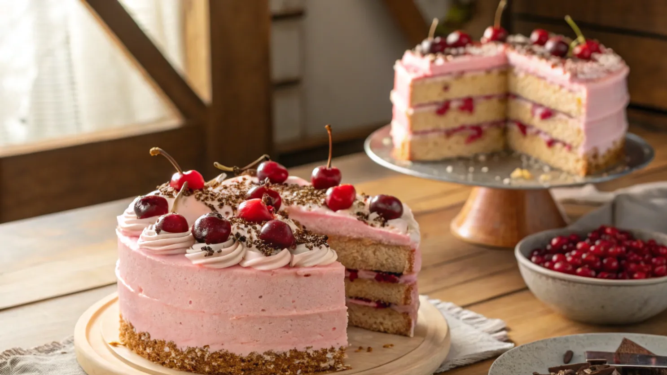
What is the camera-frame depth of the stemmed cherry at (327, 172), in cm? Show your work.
Edges: (330, 125), (313, 186)
Physical span across the view ≈ 15.1 cm
Span in the image = √((330 - 313)² + (186 - 125)²) = 63 px
Focal length ≈ 920 px
Depth = focal length · physical span / span in the image = 920 · 15.1 / 63 = 220.5 cm
